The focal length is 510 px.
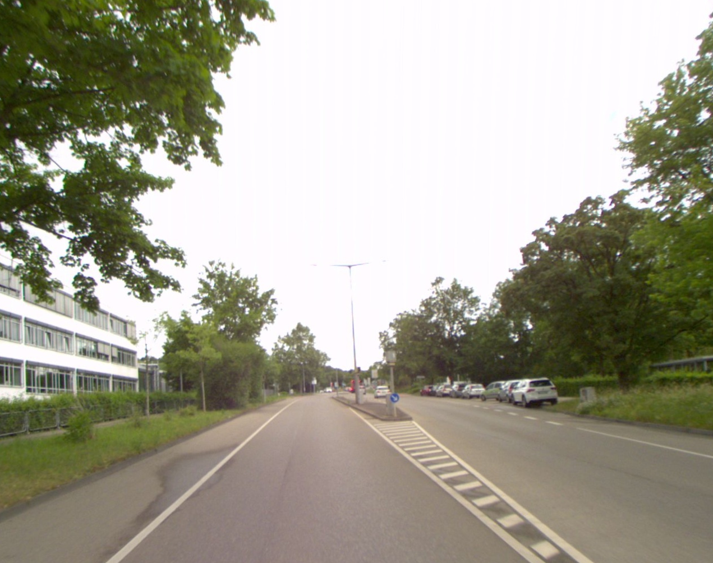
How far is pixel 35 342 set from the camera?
4835 cm

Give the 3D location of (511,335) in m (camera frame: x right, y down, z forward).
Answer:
(18.11, 6.70, 62.67)

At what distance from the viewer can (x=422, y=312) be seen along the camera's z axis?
69883mm

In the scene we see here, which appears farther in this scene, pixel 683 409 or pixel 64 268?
pixel 683 409

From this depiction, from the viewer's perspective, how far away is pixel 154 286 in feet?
39.2

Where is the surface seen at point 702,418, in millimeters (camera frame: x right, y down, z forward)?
(9572, 3866, 14733)

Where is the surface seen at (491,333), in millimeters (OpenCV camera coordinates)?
(18184, 7494, 72583)

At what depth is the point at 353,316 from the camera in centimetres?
4183

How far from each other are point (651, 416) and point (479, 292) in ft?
188

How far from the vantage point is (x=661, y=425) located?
16203 millimetres

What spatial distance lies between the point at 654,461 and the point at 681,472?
4.57 feet

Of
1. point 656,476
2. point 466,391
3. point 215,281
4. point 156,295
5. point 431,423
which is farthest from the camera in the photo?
point 466,391

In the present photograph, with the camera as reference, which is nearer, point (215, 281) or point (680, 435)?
point (680, 435)

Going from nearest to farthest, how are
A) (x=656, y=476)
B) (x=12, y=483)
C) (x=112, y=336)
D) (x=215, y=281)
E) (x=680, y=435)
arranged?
(x=12, y=483) → (x=656, y=476) → (x=680, y=435) → (x=215, y=281) → (x=112, y=336)

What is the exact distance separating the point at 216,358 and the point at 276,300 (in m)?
18.5

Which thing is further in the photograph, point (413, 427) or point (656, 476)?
point (413, 427)

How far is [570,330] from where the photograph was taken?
92.4 feet

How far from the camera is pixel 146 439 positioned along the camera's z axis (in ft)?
45.1

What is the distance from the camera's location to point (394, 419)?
21140mm

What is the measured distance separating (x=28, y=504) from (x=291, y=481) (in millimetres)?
4122

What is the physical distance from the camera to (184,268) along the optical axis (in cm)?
1328

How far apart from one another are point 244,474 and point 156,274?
19.5 ft

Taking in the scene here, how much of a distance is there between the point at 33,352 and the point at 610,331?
42.6m
